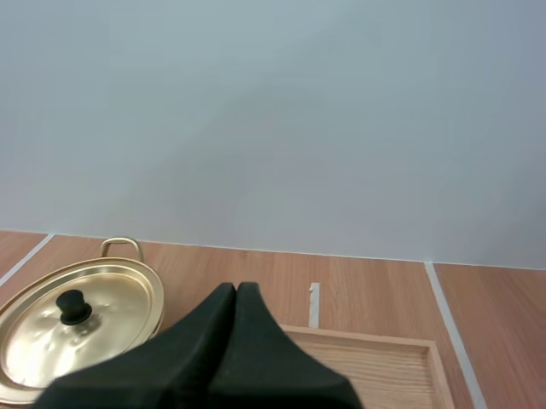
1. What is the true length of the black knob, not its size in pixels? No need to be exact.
That's around 33 mm.
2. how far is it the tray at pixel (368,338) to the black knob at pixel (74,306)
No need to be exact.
297 mm
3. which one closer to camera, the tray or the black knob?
The nearer one is the black knob.
